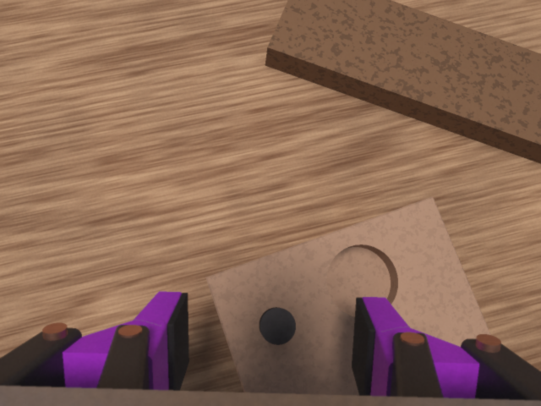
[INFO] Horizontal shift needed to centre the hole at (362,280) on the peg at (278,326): 3 cm
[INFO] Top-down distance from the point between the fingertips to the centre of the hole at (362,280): 3 cm
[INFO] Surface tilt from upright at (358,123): 90 deg
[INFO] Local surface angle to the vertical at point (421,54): 73 deg
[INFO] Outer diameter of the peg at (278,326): 1 cm
